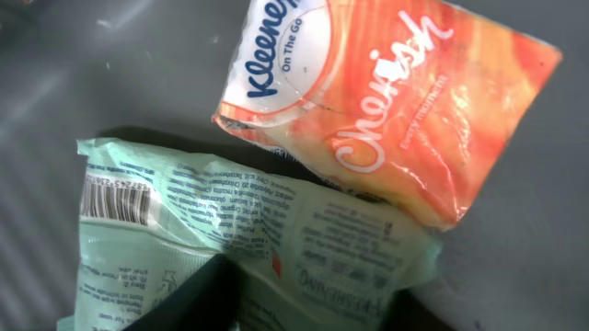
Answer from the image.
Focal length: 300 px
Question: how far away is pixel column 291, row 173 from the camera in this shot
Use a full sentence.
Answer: The distance from the camera to pixel column 291, row 173 is 103 millimeters.

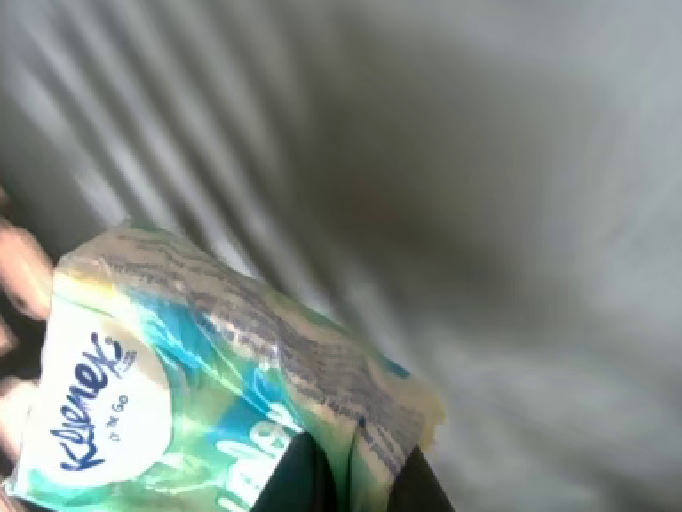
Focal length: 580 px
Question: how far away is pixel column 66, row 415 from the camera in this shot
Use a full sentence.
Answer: The distance from the camera to pixel column 66, row 415 is 101 millimeters.

